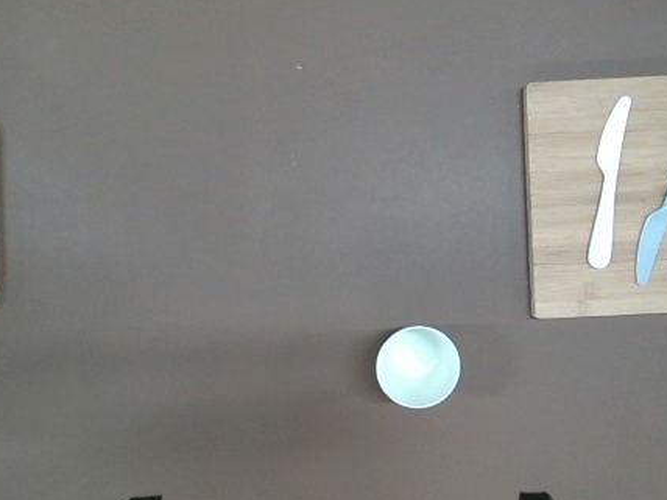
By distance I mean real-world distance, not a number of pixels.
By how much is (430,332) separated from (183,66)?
37.5cm

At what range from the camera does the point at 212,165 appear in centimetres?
64.5

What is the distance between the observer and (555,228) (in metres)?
0.602

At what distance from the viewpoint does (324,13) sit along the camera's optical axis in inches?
25.08

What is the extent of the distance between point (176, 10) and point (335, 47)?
0.555 feet

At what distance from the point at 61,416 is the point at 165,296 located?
0.173 metres

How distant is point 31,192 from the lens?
26.04 inches

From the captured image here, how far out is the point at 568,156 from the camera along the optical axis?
1.979 feet

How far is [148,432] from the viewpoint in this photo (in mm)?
648

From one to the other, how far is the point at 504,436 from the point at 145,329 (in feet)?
1.298

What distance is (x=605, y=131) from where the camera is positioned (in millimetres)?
600

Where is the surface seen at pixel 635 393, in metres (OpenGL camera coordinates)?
(0.318, -0.151, -0.604)

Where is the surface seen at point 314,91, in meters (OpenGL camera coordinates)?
(-0.019, 0.164, -0.637)

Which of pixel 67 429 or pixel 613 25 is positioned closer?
pixel 613 25

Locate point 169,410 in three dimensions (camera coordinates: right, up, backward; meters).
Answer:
(-0.174, -0.171, -0.646)

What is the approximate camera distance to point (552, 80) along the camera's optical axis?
61.7 cm

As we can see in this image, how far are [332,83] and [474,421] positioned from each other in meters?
0.383

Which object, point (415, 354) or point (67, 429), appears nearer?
point (415, 354)

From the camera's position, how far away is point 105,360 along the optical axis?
2.142 feet

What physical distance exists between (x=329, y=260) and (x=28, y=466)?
0.393 m
